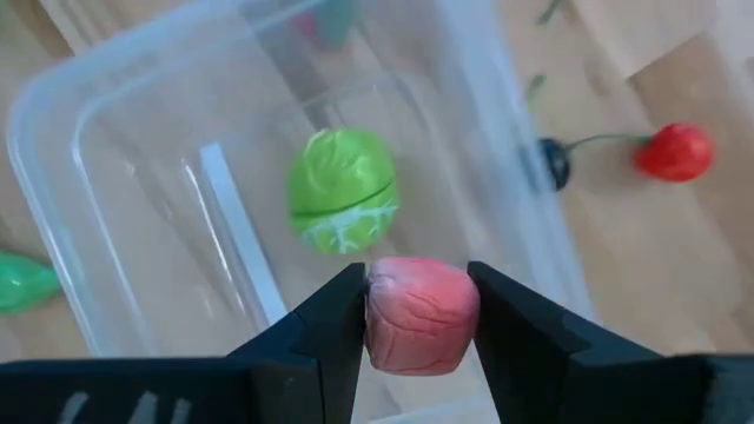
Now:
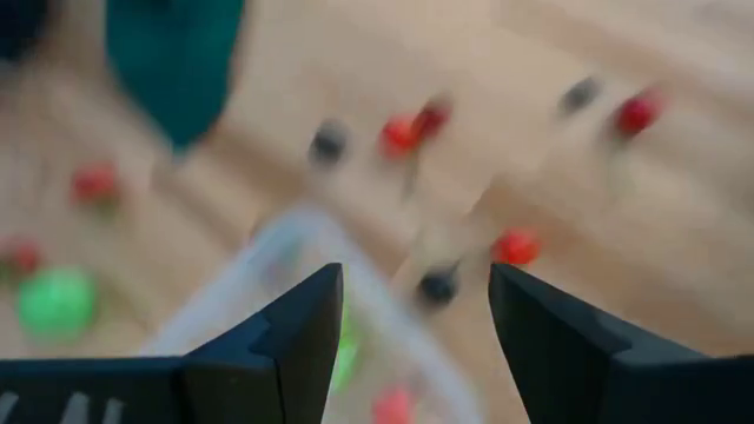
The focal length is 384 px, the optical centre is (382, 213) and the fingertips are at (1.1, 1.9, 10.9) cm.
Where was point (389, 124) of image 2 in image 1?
out of view
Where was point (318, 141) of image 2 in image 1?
out of view
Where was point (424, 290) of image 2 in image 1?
[544, 151]
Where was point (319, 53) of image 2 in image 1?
out of view
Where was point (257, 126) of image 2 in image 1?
out of view
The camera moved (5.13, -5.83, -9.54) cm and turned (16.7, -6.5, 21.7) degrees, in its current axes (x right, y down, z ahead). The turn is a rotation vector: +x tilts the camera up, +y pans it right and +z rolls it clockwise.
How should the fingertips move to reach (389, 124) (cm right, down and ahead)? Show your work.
Same point in image 1: out of view, so can't triangulate
Depth ≈ 26.5 cm
Right of the camera = (x − centre x) × depth ÷ focal length = (389 − 382) × 26.5 ÷ 384 = 0.5 cm
Down from the camera = (y − centre y) × depth ÷ focal length = (124 − 213) × 26.5 ÷ 384 = -6.1 cm
Offset = (right, down, depth) − fingertips = (0.5, -6.1, 26.5) − (1.1, 1.9, 10.9) = (-0.6, -8.0, 15.6) cm
Would closing now pinch that exact spot? no
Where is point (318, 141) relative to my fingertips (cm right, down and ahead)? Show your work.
Same point in image 1: out of view, so can't triangulate
Depth ≈ 28.5 cm
Right of the camera = (x − centre x) × depth ÷ focal length = (318 − 382) × 28.5 ÷ 384 = -4.8 cm
Down from the camera = (y − centre y) × depth ÷ focal length = (141 − 213) × 28.5 ÷ 384 = -5.3 cm
Offset = (right, down, depth) − fingertips = (-4.8, -5.3, 28.5) − (1.1, 1.9, 10.9) = (-5.9, -7.2, 17.6) cm
Would closing now pinch that exact spot? no
